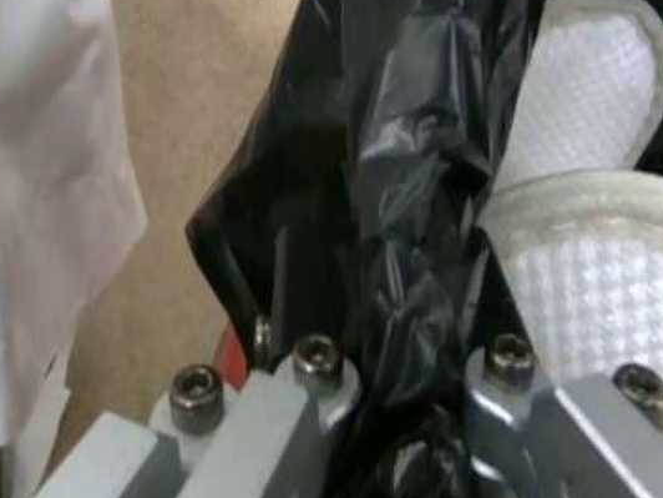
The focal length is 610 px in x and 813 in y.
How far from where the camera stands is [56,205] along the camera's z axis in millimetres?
206

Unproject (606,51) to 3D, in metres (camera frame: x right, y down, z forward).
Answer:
(0.075, -0.040, 0.166)

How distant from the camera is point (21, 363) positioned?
0.162 m

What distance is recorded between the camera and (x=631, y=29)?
16.6 centimetres

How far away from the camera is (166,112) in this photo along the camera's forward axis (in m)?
0.687

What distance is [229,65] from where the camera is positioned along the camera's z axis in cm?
75.8

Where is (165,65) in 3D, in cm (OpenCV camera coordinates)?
(-19.9, -16.5, 71.6)

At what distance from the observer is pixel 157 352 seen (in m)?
0.567

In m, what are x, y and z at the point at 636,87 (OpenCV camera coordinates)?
(0.086, -0.034, 0.172)

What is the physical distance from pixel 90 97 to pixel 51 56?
0.044 m

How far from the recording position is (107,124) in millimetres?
251

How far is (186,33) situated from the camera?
0.752 metres

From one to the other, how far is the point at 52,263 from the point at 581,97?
170 millimetres

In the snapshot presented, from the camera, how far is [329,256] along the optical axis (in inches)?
4.35
